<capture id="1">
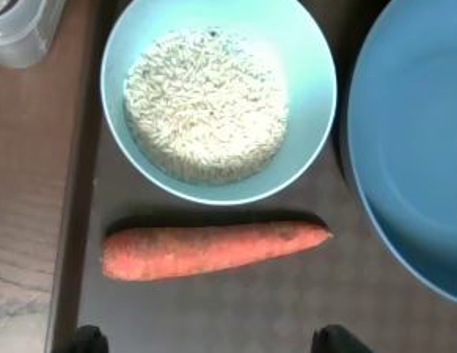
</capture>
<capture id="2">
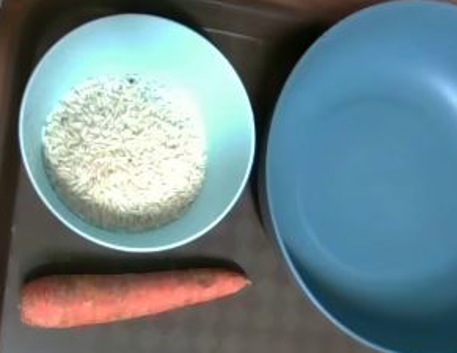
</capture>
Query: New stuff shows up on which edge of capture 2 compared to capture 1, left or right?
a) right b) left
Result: a
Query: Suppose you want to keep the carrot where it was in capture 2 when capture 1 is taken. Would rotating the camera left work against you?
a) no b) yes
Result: b
